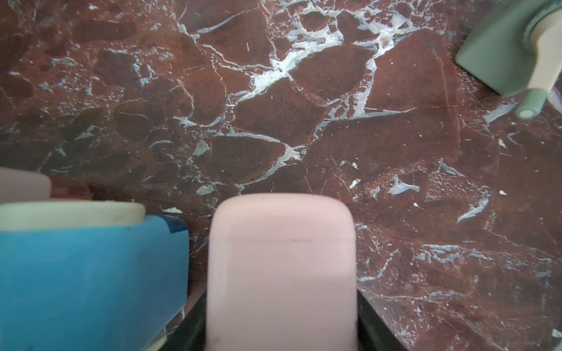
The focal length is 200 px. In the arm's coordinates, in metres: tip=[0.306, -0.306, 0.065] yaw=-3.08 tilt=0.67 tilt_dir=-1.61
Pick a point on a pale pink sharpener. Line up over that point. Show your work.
Pale pink sharpener: pixel (282, 293)
Going straight down, the gripper lands at: (280, 285)
Error right in the image ≈ -0.003 m
Error up in the image ≈ 0.008 m, ignoring height (the point only appears below the landing spot because of the viewpoint)
Image right, in the arm's axes = (cos(yaw), sin(yaw)) = (cos(-3.08), sin(-3.08)) = (-0.998, -0.062)
Image up, in the arm's axes = (-sin(yaw), cos(yaw)) = (0.062, -0.998)
Move = error right × image right + error up × image up = -0.003 × (-0.998, -0.062) + 0.008 × (0.062, -0.998) = (0.003, -0.008) m
Goal = tip + move = (0.306, -0.306) + (0.003, -0.008) = (0.309, -0.314) m
Length of the move = √(0.003² + (-0.008)²) = 0.009 m
Already lined up (within 0.02 m)? 0.009 < 0.02, so yes
